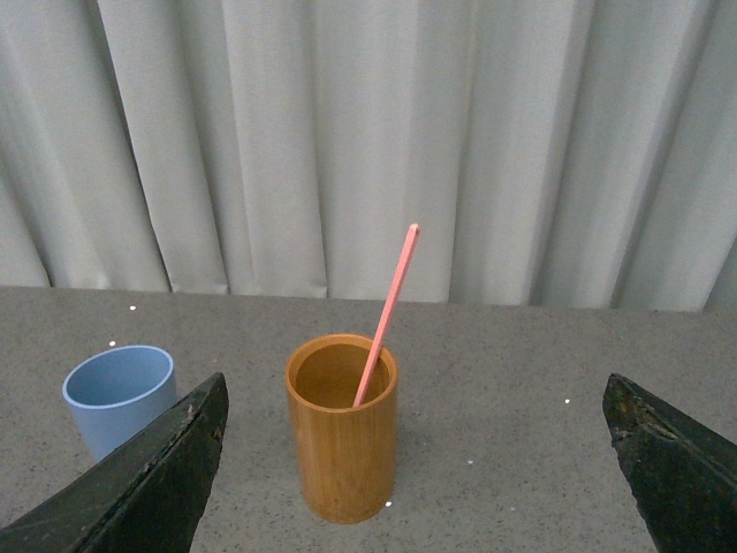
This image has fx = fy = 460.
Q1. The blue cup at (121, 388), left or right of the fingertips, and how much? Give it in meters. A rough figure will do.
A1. Left: 0.22 meters.

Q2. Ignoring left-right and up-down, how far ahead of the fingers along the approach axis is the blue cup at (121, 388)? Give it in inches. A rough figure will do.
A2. 8 inches.

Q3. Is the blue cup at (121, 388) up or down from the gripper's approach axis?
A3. Down.

